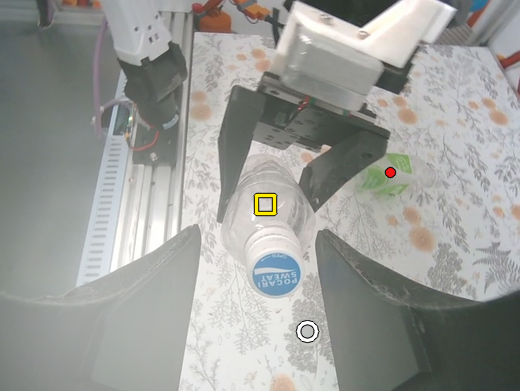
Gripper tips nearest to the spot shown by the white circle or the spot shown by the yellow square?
The spot shown by the yellow square

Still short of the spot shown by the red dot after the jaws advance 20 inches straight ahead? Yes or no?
No

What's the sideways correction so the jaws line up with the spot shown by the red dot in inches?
Right: 7.8 inches

